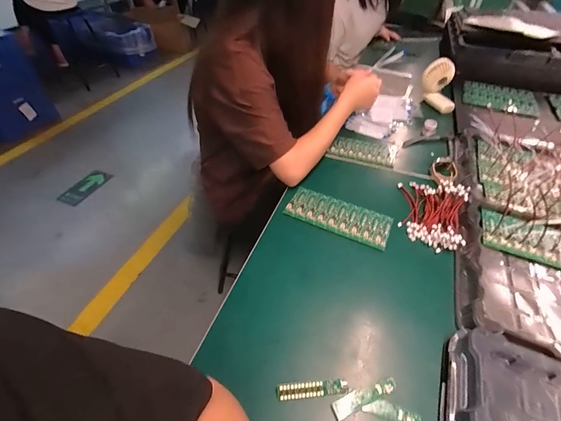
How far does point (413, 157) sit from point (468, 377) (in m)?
0.51

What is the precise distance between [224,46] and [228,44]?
0.045 ft

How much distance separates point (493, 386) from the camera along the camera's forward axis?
0.33 m

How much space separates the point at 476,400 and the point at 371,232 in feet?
0.91

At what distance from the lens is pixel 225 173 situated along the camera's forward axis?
0.76 meters

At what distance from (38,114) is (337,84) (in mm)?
2172

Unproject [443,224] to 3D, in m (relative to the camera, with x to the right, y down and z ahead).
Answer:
(0.293, 0.025, 0.509)

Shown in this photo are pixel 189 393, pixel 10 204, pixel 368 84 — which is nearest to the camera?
pixel 189 393

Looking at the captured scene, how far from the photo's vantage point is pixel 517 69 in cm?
88.7

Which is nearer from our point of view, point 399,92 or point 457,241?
point 457,241

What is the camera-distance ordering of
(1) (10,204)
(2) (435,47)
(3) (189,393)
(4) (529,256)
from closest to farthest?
1. (3) (189,393)
2. (4) (529,256)
3. (2) (435,47)
4. (1) (10,204)

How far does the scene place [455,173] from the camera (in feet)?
2.00

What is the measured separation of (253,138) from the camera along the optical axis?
1.847 feet

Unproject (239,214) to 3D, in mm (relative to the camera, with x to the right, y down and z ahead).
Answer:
(-119, 11, 829)

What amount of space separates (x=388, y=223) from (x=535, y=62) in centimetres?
81.2

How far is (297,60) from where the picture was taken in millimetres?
578

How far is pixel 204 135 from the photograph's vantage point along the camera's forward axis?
0.69m

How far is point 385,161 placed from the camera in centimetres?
66.0

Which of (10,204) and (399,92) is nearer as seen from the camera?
(399,92)

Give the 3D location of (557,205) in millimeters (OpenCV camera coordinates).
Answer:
(528, -9, 540)

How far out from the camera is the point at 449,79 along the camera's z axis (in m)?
0.81

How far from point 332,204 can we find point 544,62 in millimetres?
874

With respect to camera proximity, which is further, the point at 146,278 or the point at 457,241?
the point at 146,278
